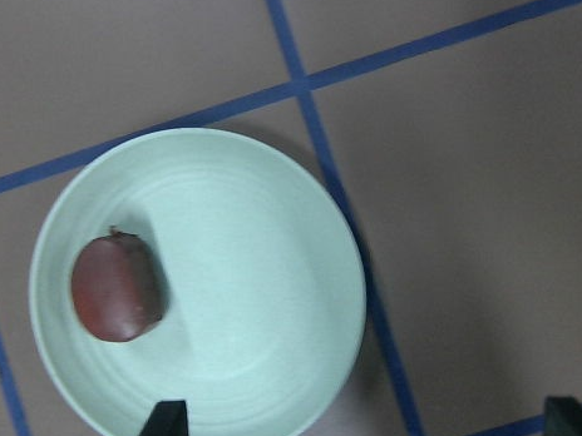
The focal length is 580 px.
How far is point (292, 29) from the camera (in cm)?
36.3
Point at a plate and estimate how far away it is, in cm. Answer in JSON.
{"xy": [256, 340], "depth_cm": 36.2}
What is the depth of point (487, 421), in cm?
35.4
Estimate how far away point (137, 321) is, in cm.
33.2
